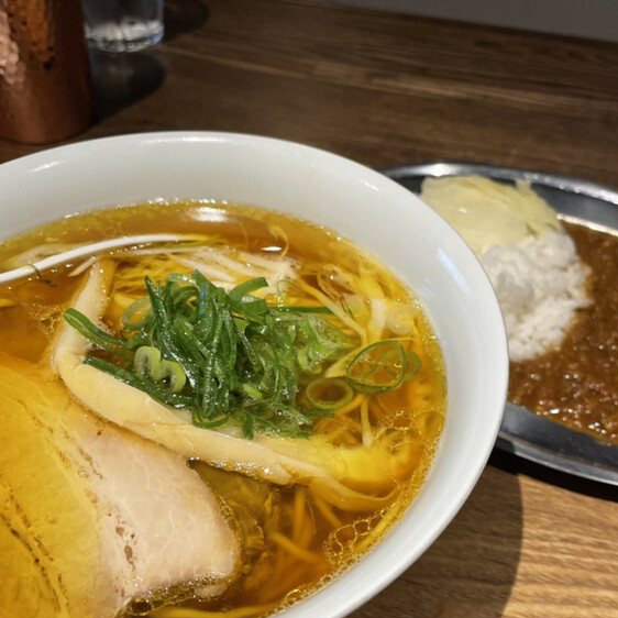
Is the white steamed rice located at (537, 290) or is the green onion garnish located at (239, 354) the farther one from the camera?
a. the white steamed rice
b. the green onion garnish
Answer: a.
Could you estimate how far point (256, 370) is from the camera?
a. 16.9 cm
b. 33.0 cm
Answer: b.
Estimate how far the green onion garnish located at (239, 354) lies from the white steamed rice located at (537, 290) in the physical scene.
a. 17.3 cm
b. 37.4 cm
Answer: a.
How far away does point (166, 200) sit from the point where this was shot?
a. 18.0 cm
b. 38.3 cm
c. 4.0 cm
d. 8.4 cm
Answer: b.
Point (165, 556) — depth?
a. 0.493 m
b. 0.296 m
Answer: b.
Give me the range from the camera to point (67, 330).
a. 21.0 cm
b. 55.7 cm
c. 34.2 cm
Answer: c.
